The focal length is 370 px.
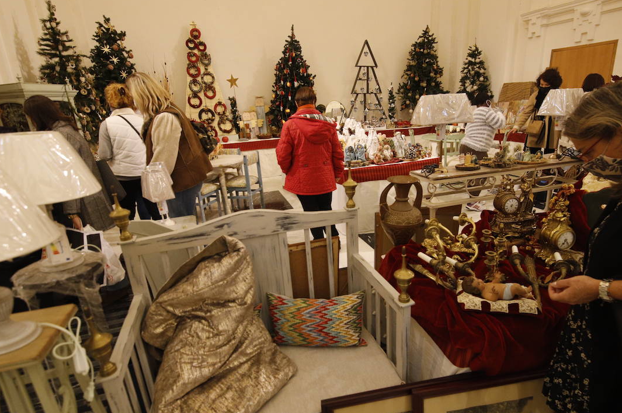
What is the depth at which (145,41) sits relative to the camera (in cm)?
690

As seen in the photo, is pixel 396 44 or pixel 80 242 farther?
pixel 396 44

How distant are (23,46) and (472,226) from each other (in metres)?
6.88

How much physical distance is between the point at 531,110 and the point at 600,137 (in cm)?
369

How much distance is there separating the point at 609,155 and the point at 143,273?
1.77 m

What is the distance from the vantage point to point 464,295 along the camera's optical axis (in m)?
1.61

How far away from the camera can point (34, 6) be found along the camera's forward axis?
6.10 m

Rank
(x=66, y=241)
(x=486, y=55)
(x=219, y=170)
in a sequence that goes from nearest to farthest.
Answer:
(x=66, y=241) < (x=219, y=170) < (x=486, y=55)

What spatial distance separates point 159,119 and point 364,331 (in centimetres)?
201

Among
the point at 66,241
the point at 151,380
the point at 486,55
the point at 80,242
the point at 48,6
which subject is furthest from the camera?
the point at 486,55

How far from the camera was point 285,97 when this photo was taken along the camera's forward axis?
6933 millimetres

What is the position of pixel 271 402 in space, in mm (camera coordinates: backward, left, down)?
(-1449, 153, 781)

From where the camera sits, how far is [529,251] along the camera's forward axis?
1.97m

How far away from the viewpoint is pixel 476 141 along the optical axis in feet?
12.5

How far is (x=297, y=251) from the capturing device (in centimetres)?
193

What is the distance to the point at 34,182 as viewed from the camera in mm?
1139

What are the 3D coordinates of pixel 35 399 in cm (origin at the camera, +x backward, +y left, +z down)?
(-214, 153, 109)

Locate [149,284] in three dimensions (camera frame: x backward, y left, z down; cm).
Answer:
(-175, 74, 36)

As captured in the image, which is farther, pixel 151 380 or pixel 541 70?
pixel 541 70

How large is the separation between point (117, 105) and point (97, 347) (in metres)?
2.40

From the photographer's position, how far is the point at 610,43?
17.2 ft

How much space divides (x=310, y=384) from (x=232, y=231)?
0.74 m

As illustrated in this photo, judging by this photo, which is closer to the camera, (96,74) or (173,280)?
(173,280)
